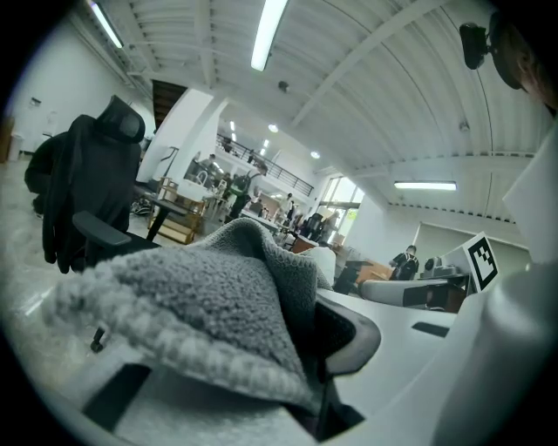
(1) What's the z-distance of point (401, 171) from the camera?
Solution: Point (401, 171) appears at a camera distance of 6.6 ft.
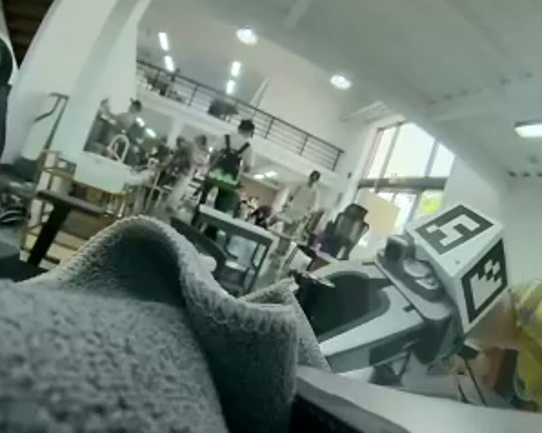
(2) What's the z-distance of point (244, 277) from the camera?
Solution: Point (244, 277) appears at a camera distance of 8.6 ft.
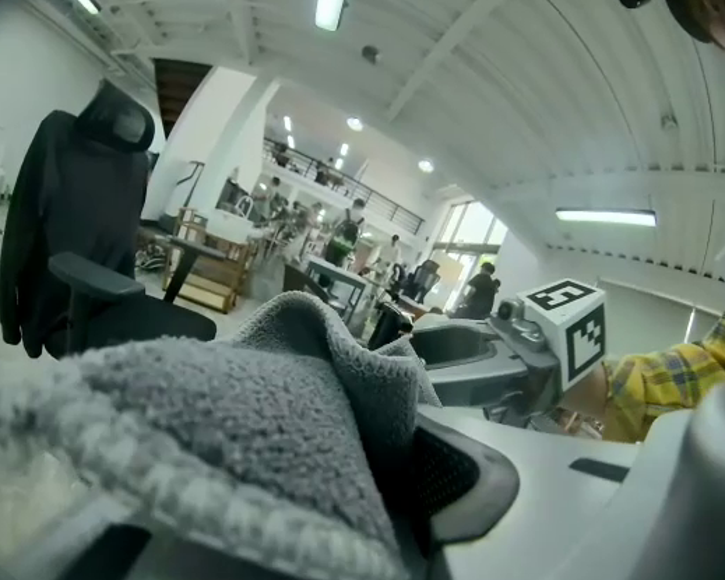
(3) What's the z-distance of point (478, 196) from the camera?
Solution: Point (478, 196) appears at a camera distance of 9.4 ft.
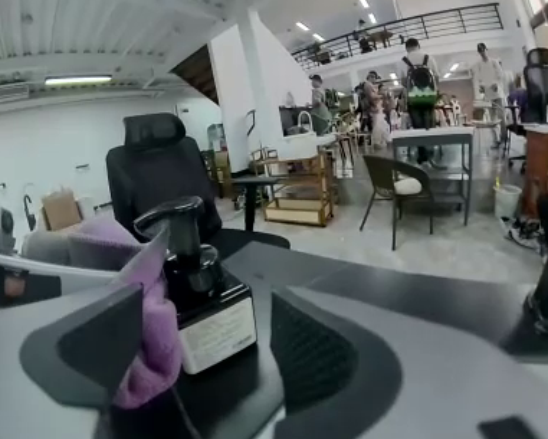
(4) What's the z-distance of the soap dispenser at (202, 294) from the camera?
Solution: The soap dispenser at (202, 294) appears at a camera distance of 0.5 ft.
